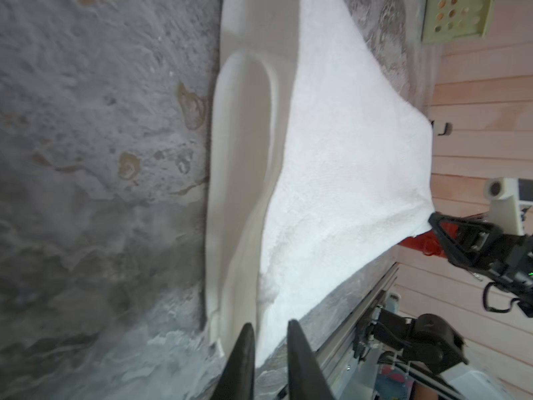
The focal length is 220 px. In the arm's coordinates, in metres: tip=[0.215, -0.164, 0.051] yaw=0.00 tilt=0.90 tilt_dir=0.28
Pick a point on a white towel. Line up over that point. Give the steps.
White towel: pixel (349, 196)
Going straight down, the gripper lands at: (214, 299)
Gap right in the picture ~ 0.097 m
Gap up in the picture ~ 0.039 m
Picture right, in the arm's axes = (cos(yaw), sin(yaw)) = (cos(0.00), sin(0.00)) = (1.000, 0.000)
Picture up, in the arm's axes = (-sin(yaw), cos(yaw)) = (0.000, 1.000)
Move = gap right * picture right + gap up * picture up = 0.097 * (1.000, 0.000) + 0.039 * (0.000, 1.000) = (0.097, 0.039) m
Goal = tip + move = (0.215, -0.164) + (0.097, 0.039) = (0.312, -0.125) m
Distance to move = sqrt(0.097**2 + 0.039**2) = 0.105 m
Already lined up (within 0.02 m)? 0.105 >= 0.02, so no
